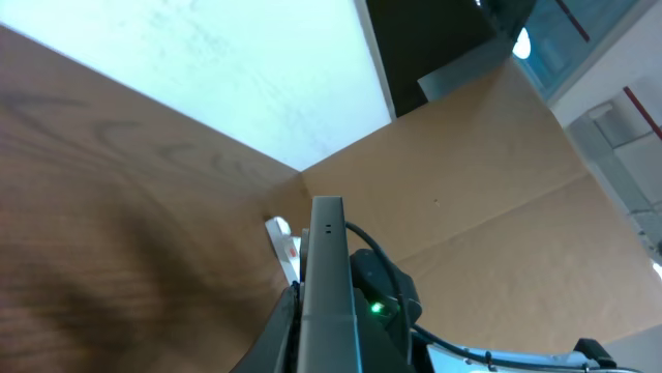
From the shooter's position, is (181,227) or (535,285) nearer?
(181,227)

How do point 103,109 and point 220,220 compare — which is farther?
point 220,220

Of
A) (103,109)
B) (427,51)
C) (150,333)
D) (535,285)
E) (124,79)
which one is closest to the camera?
(150,333)

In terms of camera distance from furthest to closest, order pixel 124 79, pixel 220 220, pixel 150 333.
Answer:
pixel 220 220
pixel 124 79
pixel 150 333

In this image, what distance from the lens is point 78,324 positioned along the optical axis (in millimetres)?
280

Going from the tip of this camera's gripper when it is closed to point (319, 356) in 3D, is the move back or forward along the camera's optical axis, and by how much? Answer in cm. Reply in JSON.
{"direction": "back", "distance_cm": 3.2}

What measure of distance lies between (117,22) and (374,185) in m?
0.818

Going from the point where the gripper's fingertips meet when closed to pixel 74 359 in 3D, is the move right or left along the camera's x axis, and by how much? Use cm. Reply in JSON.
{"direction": "left", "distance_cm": 20.6}

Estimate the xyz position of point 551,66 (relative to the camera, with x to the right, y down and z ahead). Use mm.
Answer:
(2148, -1183, 3287)

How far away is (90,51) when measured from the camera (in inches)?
16.35

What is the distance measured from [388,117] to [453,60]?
1.442ft

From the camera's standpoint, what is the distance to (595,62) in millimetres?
2146

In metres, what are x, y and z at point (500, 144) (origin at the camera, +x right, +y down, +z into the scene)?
(0.505, -0.129, 1.019)

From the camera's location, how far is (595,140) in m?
3.079

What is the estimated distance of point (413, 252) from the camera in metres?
1.029

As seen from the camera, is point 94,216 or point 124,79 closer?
point 94,216

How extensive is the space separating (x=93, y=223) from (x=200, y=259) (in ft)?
0.508

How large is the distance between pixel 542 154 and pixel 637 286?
16.27 inches

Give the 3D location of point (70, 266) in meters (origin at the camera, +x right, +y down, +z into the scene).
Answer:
(-0.234, 0.071, 0.296)

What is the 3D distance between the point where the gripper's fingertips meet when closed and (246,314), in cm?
46.2

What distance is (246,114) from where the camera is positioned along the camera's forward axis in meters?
0.702

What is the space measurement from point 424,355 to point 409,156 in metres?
0.812

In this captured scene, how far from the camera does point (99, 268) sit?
32.1 cm

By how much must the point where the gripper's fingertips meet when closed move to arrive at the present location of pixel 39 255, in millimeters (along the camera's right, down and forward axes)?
(-244, 23, 182)

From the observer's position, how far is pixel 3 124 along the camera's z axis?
0.299m

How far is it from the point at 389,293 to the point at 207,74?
1.503ft

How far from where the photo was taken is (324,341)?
0.217 feet
